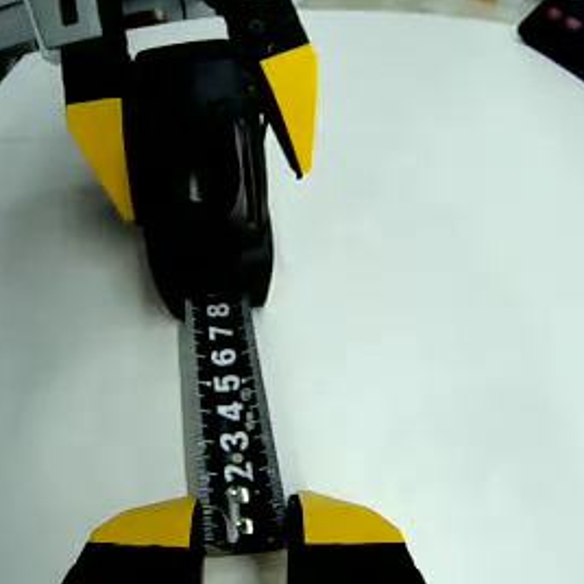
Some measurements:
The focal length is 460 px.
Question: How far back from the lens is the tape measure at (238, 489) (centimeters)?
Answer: 11.5 centimeters

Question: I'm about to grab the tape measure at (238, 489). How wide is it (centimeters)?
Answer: 2.5 centimeters

